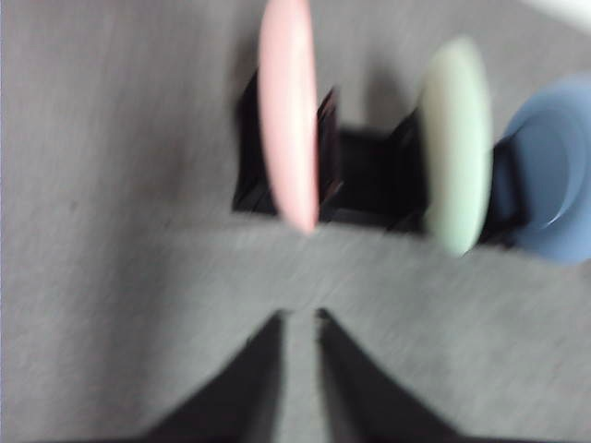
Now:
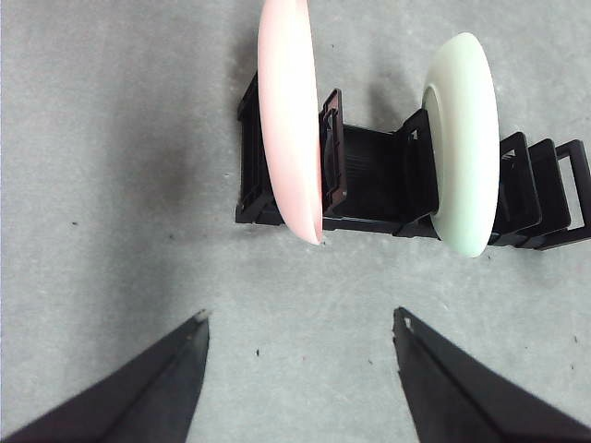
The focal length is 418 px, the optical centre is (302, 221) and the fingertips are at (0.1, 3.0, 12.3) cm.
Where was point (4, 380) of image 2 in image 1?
out of view
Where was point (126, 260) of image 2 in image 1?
[122, 242]
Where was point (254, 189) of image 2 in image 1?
[251, 180]
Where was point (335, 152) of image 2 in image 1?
[331, 148]
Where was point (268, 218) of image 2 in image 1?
[264, 208]
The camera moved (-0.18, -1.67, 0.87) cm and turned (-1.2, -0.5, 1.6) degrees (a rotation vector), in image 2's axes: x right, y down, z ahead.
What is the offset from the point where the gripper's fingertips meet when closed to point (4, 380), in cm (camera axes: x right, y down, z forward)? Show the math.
In image 1: out of view, so can't triangulate
Depth ≈ 28.2 cm
Right of the camera = (x - centre x) * depth / focal length = (4 - 302) * 28.2 / 418 = -20.1 cm
Down from the camera = (y - centre y) * depth / focal length = (380 - 221) * 28.2 / 418 = 10.7 cm
Offset = (right, down, depth) - fingertips = (-20.1, 10.7, 28.2) - (0.1, 3.0, 12.3) = (-20.2, 7.7, 15.9) cm
Between the fingers? no
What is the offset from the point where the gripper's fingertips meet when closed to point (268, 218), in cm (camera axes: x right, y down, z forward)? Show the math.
In image 1: (264, 208)
Lens distortion: small
With the camera's turn undone = (264, 208) rotated by (1.2, 0.5, -1.6) degrees = (267, 200)
Shift in y = 200 - 218 = -18 px
Pixels from centre = 200 - 221 = -21 px
Depth = (focal length * move down - pixels from centre * move ahead) / shift = (418 * (-1.67) - (-21) * 0.87) / (-18) = (-698.06 - (-18.27)) / (-18) = -679.79 / (-18) = 37.8 cm
Right of the camera = (x - centre x) * depth / focal length = (268 - 302) * 37.8 / 418 = -3.1 cm
Down from the camera = (y - centre y) * depth / focal length = (218 - 221) * 37.8 / 418 = -0.3 cm
Offset = (right, down, depth) - fingertips = (-3.1, -0.3, 37.8) - (0.1, 3.0, 12.3) = (-3.2, -3.3, 25.5) cm
Between the fingers? no
